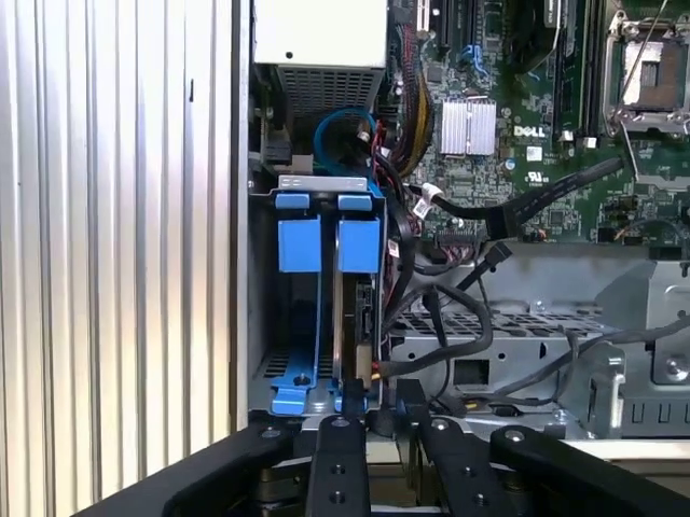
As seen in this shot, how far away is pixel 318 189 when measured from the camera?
21.1cm

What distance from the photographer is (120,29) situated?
13.74 inches

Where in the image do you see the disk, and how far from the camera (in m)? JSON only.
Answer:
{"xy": [353, 329], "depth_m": 0.222}

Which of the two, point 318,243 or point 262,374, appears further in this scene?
point 262,374

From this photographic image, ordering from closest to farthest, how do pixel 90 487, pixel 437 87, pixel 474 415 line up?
pixel 474 415, pixel 437 87, pixel 90 487

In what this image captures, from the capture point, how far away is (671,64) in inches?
13.80

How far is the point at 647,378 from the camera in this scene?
0.942 ft

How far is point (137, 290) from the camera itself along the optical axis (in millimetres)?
364

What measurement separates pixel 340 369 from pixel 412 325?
0.318 feet

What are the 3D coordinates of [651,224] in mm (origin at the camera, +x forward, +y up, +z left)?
(362, 33, -263)

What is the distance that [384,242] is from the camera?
0.709ft

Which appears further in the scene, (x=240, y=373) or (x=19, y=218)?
(x=19, y=218)

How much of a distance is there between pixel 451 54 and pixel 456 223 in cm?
13.6

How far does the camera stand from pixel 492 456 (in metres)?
0.106

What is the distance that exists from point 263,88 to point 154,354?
257mm

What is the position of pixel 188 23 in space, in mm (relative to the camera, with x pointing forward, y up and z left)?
(352, 201, 131)

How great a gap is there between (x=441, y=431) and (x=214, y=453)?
0.058m

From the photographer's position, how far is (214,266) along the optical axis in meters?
0.367
